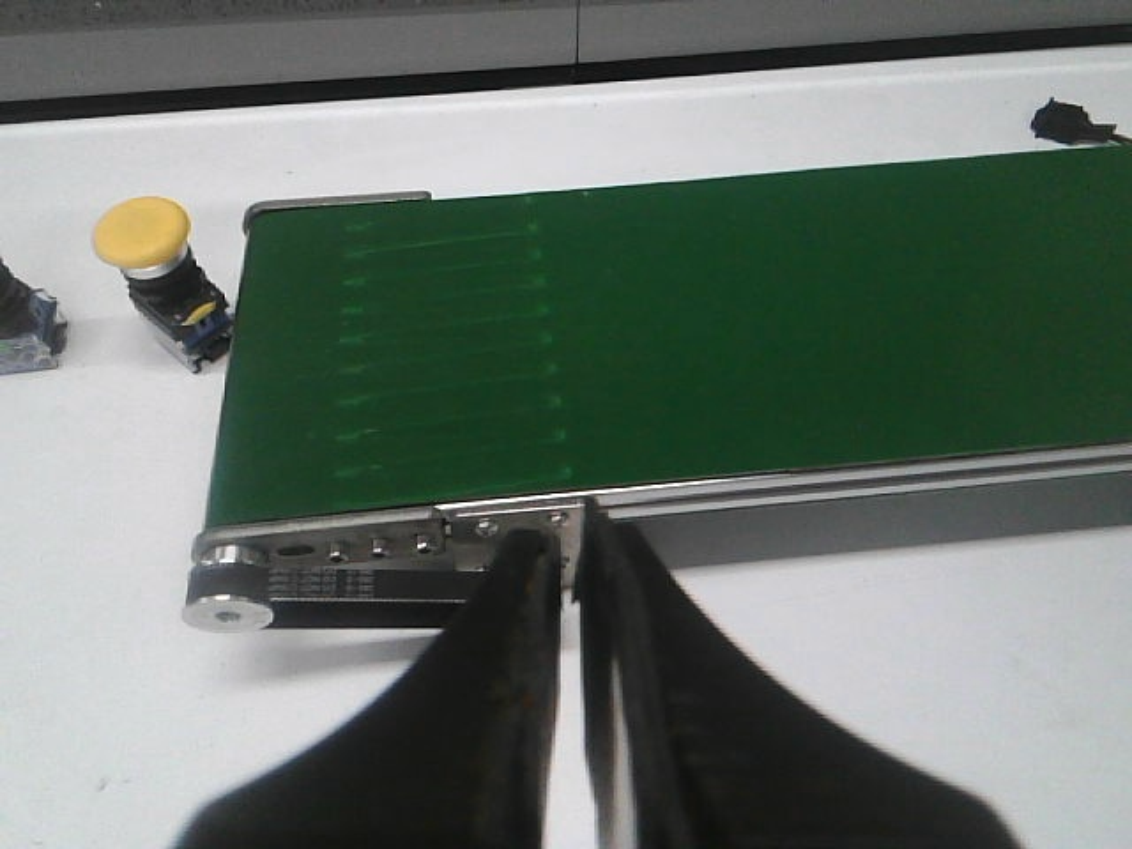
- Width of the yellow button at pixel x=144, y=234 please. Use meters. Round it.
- 0.04 meters.
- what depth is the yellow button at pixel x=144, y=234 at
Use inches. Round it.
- 14 inches.
